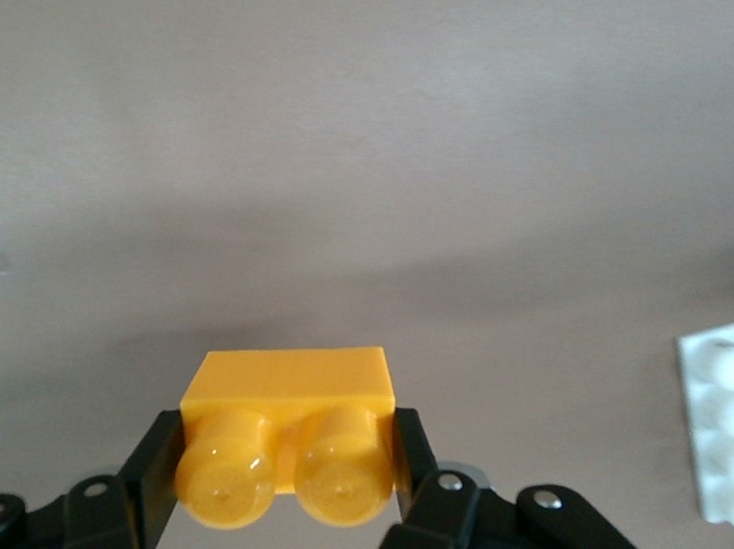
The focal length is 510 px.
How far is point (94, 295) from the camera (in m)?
0.280
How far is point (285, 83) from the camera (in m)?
0.269
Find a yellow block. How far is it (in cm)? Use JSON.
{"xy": [281, 420], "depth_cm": 14.8}
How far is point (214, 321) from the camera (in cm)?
28.7
